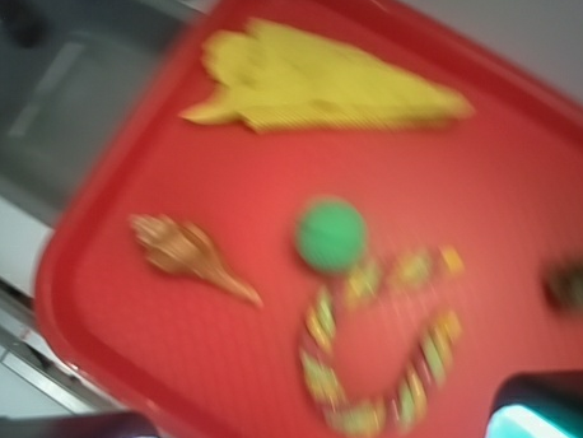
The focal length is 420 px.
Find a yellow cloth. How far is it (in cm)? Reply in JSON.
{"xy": [287, 78], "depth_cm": 25.4}
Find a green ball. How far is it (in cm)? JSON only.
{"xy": [332, 232], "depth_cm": 21.9}
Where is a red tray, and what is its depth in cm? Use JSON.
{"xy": [530, 183], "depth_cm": 25.8}
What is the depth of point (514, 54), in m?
0.269
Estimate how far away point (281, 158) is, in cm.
25.8
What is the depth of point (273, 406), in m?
0.238
